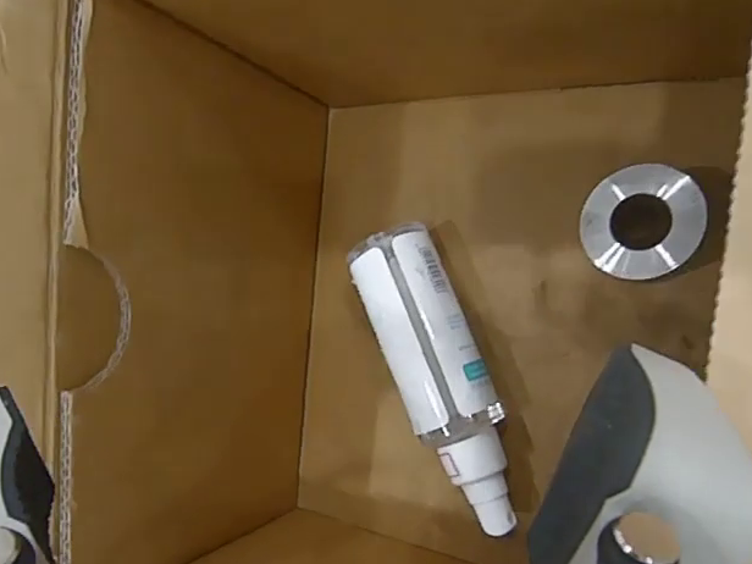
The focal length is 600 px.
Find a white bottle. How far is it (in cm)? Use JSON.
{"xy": [431, 354], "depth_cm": 25.3}
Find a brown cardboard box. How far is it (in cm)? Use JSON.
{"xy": [100, 188], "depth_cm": 21.6}
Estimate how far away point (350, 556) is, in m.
0.287
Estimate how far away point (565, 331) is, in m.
0.258
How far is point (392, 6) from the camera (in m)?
0.202
